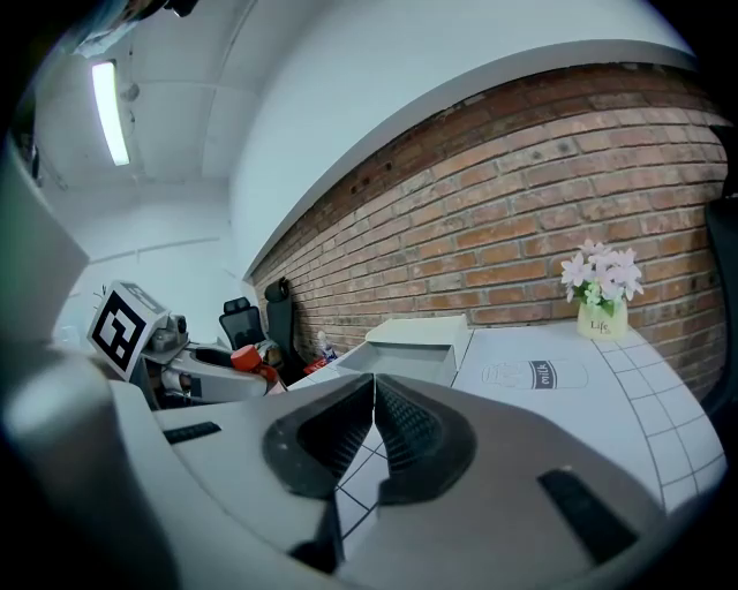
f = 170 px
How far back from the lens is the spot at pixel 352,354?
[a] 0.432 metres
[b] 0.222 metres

a

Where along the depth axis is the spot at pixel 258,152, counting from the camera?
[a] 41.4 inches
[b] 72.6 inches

a

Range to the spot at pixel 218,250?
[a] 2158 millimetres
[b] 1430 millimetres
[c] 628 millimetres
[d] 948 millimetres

a

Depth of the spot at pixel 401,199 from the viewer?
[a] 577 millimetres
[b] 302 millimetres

a

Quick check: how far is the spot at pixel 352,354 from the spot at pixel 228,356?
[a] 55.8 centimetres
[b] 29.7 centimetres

b

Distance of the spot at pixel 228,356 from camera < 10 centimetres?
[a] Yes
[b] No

b

